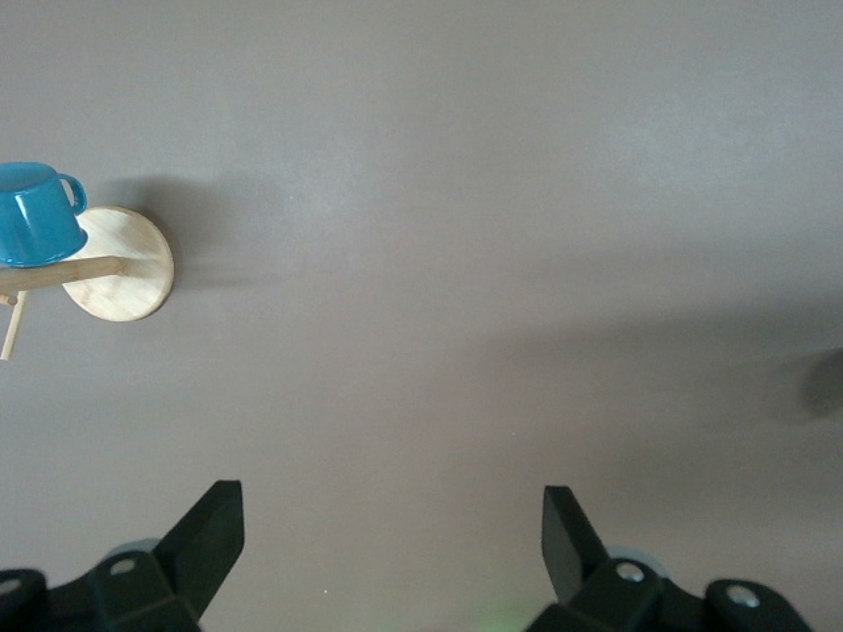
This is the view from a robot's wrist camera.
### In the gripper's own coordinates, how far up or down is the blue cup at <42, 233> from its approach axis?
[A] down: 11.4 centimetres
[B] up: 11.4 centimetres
[B]

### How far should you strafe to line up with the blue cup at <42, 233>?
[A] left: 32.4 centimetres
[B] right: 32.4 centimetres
[A]

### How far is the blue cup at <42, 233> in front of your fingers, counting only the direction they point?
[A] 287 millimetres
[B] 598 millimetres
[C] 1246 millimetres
[A]

